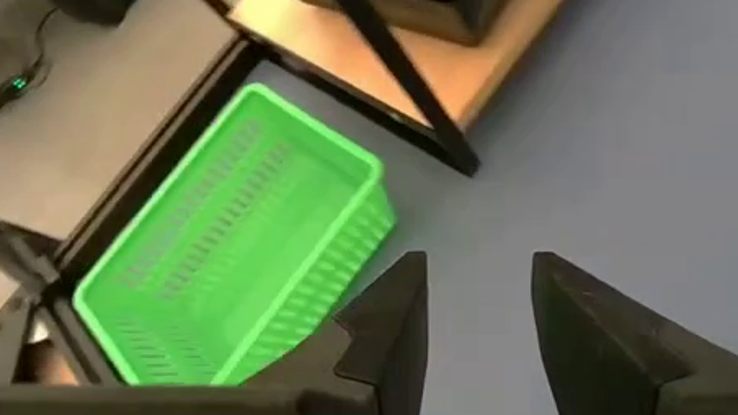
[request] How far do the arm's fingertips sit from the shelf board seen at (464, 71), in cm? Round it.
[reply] 18 cm
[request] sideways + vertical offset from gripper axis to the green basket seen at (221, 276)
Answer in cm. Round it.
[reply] 14 cm to the left, 11 cm down
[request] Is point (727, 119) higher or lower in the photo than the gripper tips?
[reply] higher
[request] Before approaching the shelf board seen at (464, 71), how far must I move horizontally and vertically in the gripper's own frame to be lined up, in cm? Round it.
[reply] 1 cm to the right, 2 cm up
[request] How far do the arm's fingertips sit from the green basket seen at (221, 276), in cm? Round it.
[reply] 26 cm
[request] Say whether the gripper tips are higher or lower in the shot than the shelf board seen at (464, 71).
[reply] lower
